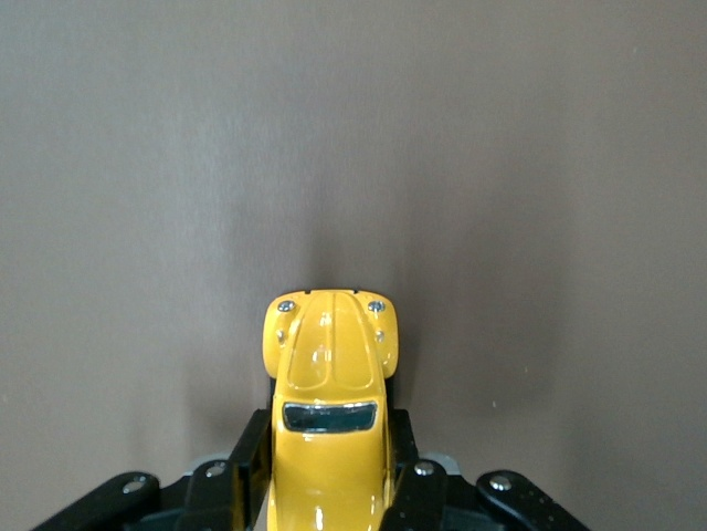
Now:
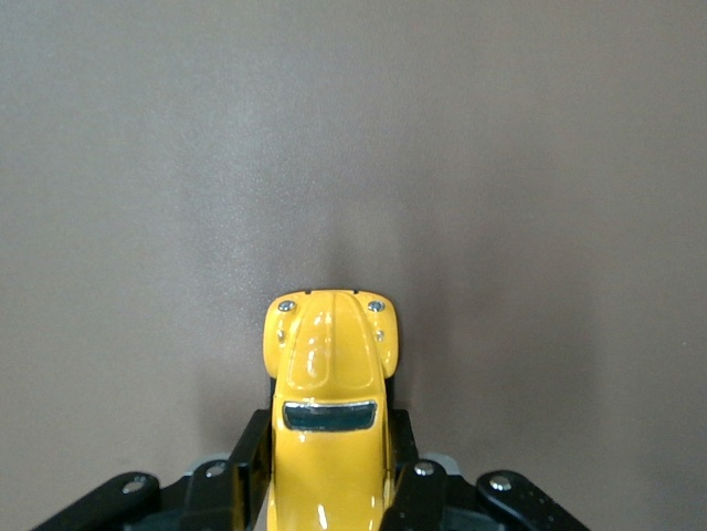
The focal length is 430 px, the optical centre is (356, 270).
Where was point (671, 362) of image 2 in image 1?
out of view
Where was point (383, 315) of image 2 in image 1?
moved
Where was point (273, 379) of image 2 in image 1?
moved
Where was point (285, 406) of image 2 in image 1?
moved
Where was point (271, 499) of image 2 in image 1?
moved
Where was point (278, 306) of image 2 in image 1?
moved
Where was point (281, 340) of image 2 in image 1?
moved
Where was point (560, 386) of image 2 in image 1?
out of view
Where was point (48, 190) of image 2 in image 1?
out of view
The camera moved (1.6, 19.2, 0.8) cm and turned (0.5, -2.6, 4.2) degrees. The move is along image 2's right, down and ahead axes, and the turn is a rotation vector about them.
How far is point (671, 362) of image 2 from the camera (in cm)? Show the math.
In image 1: out of view, so can't triangulate
Depth by eye ~ 16.4 cm
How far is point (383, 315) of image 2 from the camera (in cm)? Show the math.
In image 1: it moved, so can't triangulate
Depth by eye ~ 14.4 cm
